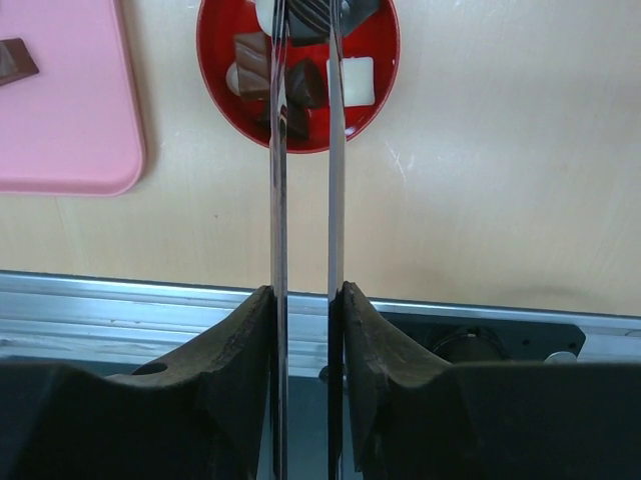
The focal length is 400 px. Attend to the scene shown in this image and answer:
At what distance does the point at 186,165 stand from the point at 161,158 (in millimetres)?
18

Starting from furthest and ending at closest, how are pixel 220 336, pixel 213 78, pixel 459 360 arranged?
pixel 459 360, pixel 213 78, pixel 220 336

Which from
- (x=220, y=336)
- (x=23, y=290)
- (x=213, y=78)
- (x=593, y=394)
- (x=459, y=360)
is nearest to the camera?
(x=593, y=394)

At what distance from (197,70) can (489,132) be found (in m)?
0.194

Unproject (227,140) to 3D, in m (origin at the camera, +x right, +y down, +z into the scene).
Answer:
(-0.064, -0.070, 0.268)

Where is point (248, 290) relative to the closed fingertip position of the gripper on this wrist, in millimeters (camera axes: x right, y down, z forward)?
(-55, 20, 176)

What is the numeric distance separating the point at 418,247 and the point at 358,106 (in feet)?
0.389

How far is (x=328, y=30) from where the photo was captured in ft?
0.557

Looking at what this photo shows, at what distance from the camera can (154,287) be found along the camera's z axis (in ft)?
1.066

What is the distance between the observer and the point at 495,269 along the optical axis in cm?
31.1

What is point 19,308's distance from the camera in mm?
337

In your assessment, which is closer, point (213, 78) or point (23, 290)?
point (213, 78)

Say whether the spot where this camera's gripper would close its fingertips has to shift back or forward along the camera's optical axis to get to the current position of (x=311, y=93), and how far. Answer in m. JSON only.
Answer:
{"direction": "forward", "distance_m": 0.082}

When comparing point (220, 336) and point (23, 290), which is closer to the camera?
point (220, 336)

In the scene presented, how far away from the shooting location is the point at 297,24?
170mm

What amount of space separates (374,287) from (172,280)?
16.4cm

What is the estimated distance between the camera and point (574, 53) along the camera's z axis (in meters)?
0.239

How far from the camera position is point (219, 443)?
0.227ft

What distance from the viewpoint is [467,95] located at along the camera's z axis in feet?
0.826

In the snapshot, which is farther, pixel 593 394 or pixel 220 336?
pixel 220 336

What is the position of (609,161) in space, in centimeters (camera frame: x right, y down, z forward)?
(19.8, -5.6, 26.9)

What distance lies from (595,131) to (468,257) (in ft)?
0.391

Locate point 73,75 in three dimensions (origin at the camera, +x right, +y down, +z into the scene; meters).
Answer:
(-0.158, -0.107, 0.248)

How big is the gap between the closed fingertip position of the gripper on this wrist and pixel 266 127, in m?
0.136

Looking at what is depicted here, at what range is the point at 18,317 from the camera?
0.341 meters

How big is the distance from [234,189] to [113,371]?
0.734 feet

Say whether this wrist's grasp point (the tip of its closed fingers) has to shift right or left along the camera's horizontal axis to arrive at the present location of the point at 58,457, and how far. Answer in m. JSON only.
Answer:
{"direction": "left", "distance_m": 0.017}
